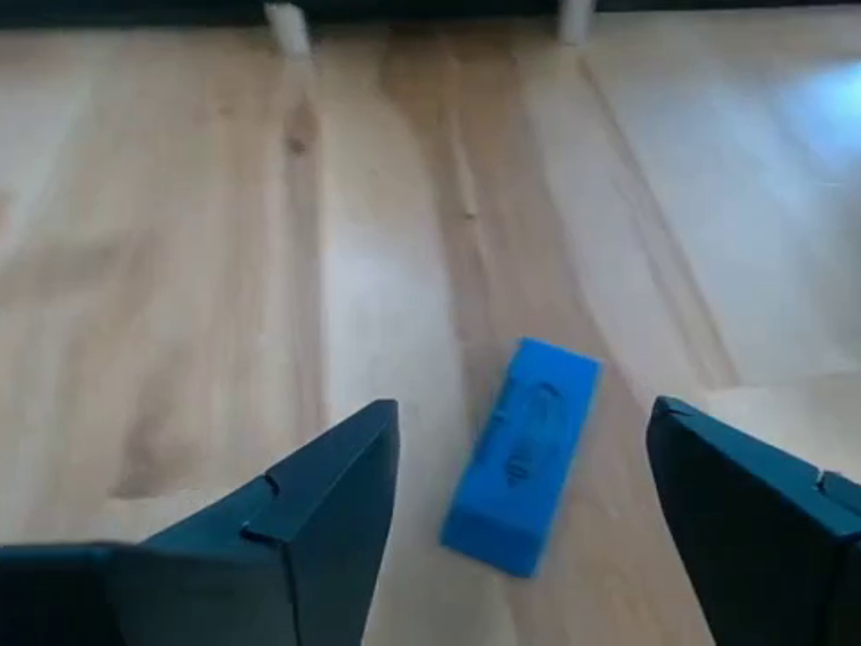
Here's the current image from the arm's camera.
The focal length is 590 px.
Quick one: depth of the small blue block-shaped eraser seen at [521, 453]? Use cm. No need to be exact. Digits only. -> 12
